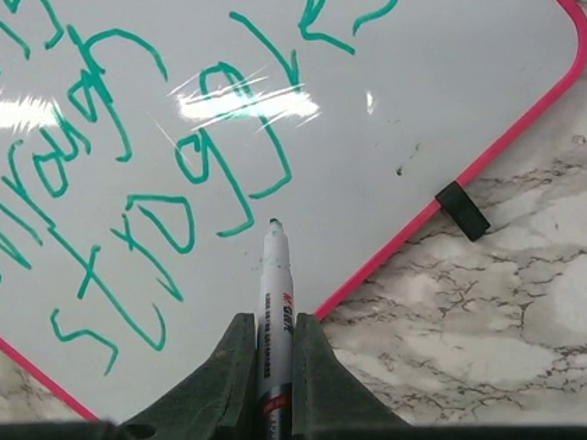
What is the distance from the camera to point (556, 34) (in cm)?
26.1

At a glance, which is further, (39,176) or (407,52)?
(39,176)

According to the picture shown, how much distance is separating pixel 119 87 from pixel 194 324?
13.4 centimetres

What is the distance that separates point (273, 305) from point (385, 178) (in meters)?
0.157

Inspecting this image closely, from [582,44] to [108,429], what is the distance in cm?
28.8

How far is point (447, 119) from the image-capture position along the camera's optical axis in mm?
274

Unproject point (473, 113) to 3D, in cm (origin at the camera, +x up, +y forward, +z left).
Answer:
(5.2, 27.2, -8.9)

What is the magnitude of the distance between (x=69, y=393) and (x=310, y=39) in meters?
0.247

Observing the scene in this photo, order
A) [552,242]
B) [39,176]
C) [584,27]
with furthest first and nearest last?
[39,176] → [552,242] → [584,27]

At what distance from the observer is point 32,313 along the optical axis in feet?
1.049

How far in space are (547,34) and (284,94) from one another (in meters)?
0.128

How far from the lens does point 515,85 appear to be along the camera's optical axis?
0.267 m

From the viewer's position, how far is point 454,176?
28.0 centimetres

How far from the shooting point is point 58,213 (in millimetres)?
306

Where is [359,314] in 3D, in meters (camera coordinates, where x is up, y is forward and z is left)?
(-0.056, 0.319, -0.039)

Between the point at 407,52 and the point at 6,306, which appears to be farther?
the point at 6,306

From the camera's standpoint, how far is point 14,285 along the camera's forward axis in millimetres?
317

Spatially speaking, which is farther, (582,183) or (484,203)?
(484,203)

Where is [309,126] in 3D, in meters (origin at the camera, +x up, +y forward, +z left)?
(0.047, 0.281, -0.008)

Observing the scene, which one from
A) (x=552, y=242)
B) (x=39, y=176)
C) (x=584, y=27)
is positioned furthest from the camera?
(x=39, y=176)

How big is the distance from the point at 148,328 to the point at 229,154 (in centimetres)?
11.2

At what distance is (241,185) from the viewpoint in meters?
0.291

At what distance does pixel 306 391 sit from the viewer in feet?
0.289
